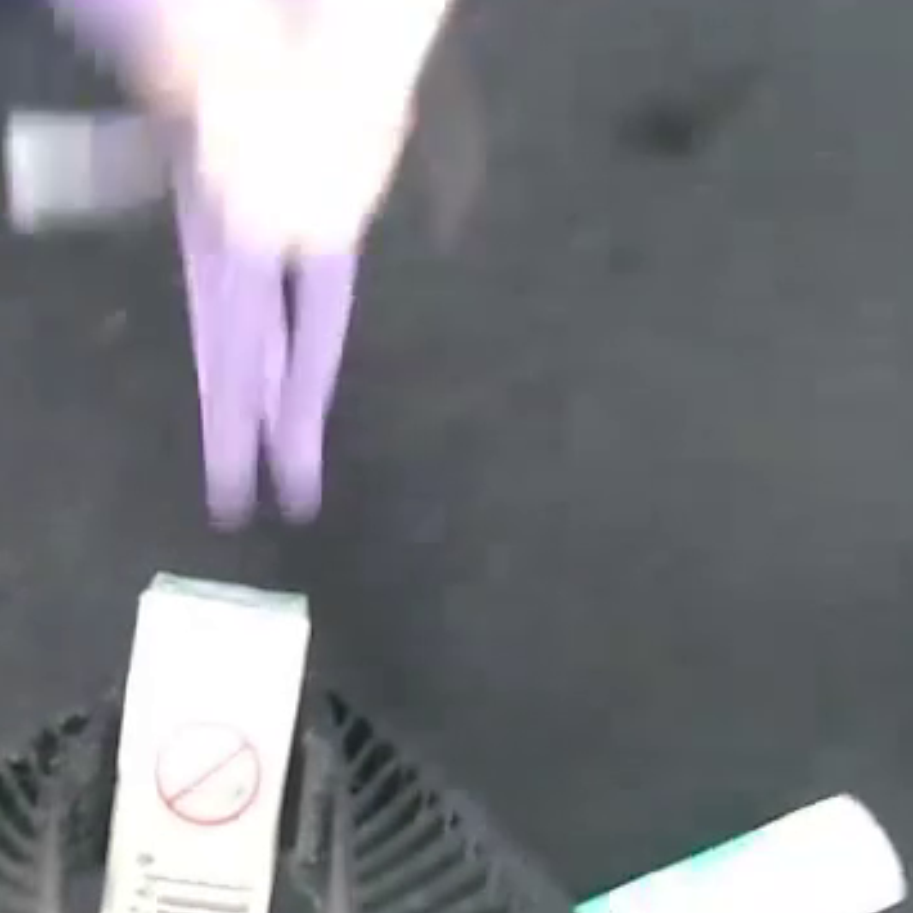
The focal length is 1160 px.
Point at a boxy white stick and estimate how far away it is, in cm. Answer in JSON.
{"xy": [191, 867], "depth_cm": 12.9}
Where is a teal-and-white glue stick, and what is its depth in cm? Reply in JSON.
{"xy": [747, 896], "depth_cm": 20.5}
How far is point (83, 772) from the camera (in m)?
0.121
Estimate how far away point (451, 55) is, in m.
0.204
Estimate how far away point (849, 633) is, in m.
0.208
